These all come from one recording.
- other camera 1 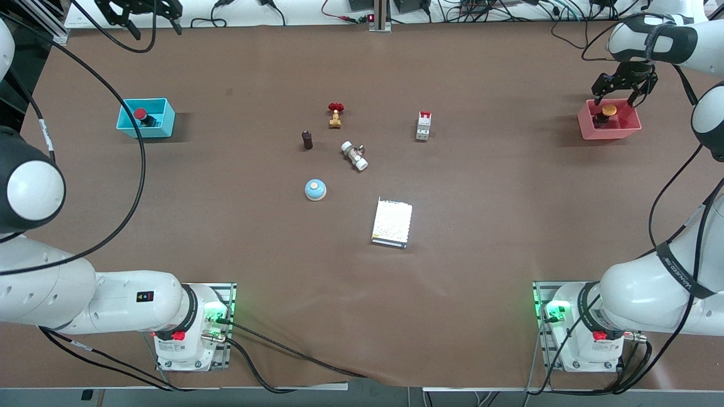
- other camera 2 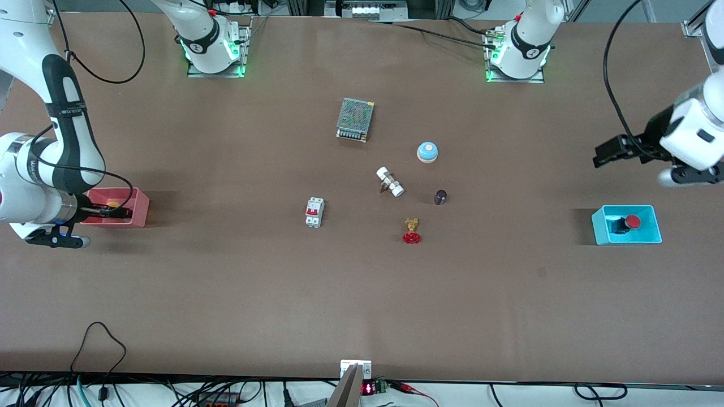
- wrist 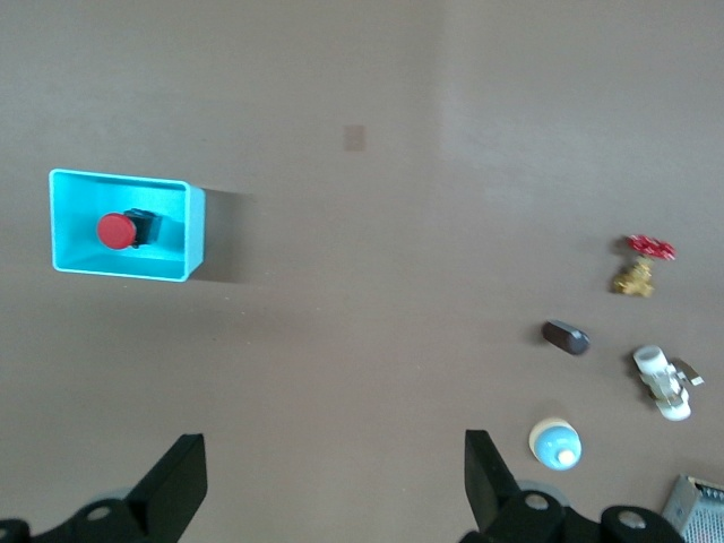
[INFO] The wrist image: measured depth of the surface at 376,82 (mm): 503
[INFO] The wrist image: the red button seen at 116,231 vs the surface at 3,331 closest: red button seen at 116,231
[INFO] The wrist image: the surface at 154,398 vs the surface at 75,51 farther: surface at 154,398
